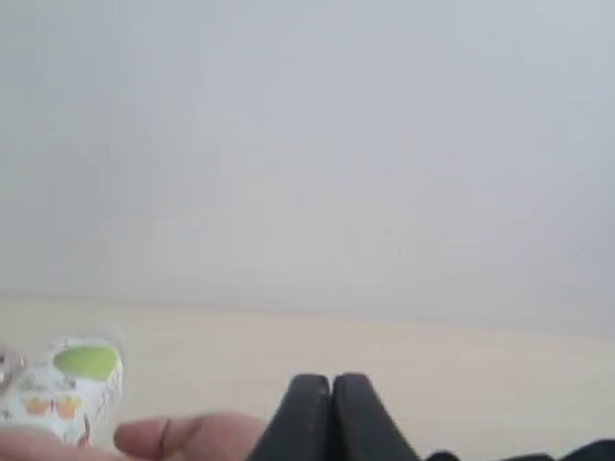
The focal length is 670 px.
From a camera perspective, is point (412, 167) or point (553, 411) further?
point (412, 167)

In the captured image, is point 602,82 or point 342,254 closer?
point 602,82

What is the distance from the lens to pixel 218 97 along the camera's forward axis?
647mm

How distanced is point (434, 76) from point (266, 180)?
0.192m

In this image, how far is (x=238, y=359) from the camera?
2.071 ft

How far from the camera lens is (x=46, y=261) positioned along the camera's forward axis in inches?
28.22

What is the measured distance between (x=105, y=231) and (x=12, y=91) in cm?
15.9

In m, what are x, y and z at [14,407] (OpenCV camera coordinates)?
(-0.183, 0.111, 0.428)

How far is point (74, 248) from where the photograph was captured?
0.710 metres

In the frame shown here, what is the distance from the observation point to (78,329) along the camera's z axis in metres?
0.666

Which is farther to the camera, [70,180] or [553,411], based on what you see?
[70,180]

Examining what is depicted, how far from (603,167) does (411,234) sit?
0.198 metres

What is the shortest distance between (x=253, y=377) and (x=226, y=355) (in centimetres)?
4.6

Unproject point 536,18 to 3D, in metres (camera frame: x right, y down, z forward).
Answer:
(0.208, -0.192, 0.607)

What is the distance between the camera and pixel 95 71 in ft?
2.110

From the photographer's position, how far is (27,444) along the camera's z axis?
0.308 metres

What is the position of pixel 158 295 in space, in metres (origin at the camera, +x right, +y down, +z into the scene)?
(-0.160, 0.070, 0.727)

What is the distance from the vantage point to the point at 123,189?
68.5 cm

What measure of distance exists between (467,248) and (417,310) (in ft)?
0.290

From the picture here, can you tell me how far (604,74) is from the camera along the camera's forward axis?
0.624 metres
